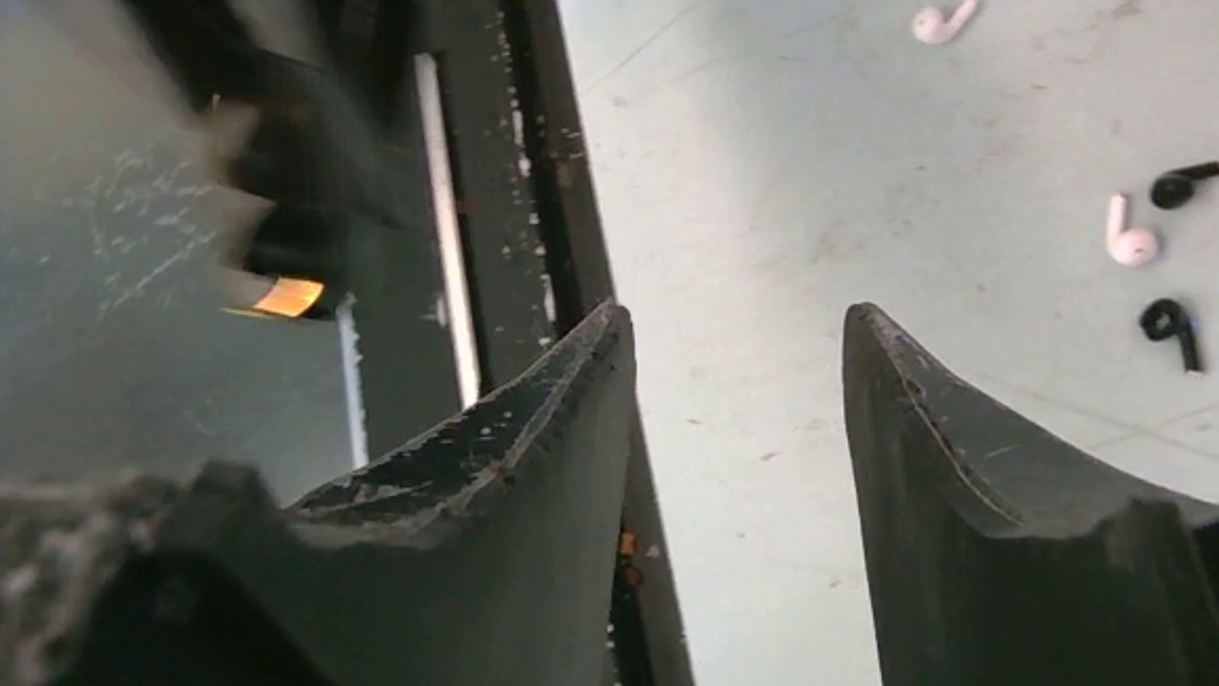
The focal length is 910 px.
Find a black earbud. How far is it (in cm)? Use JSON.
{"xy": [1175, 186], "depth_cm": 36.4}
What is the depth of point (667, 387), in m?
0.427
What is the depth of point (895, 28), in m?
0.433
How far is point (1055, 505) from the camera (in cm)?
7.0
